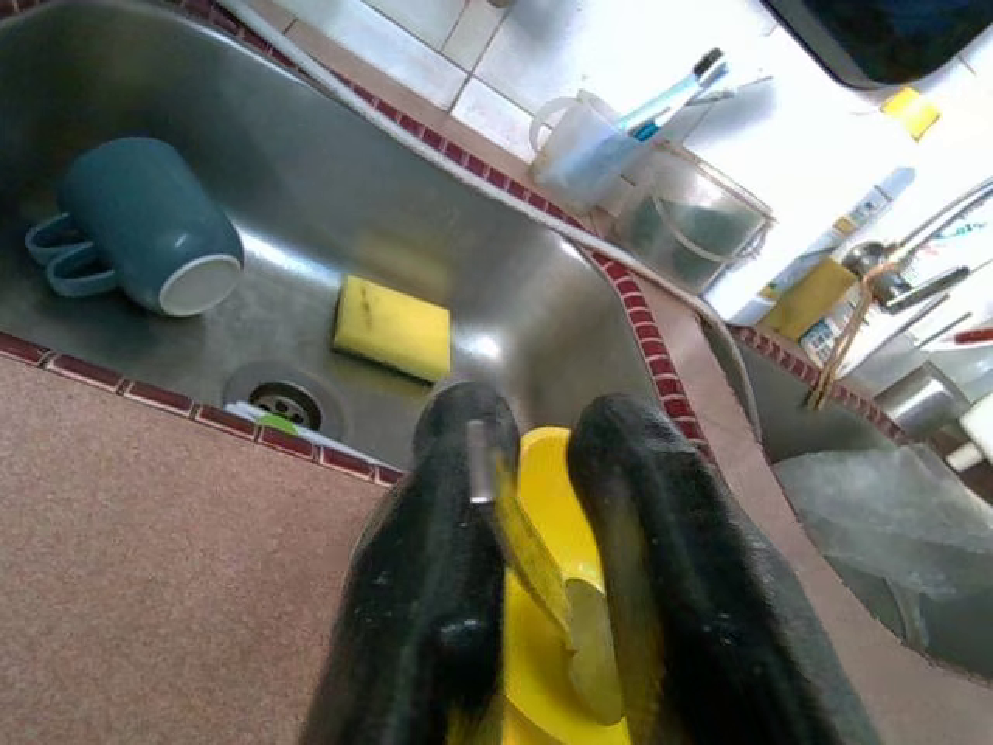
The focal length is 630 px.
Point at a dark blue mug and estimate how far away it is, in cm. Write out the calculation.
Position in the image: (149, 224)
Opposite edges: (62, 294), (203, 189)
Size in pixels = sqrt((203 - 62)^2 + (294 - 189)^2) = 176 px
Actual size ≈ 10.5 cm
Depth = focal length * actual size / size in pixels = 630 * 10.5 / 176 = 37.6 cm
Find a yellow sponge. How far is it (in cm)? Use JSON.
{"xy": [391, 328], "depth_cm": 50.7}
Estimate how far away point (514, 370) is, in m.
0.557
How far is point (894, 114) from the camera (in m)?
0.503
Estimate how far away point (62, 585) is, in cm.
13.9
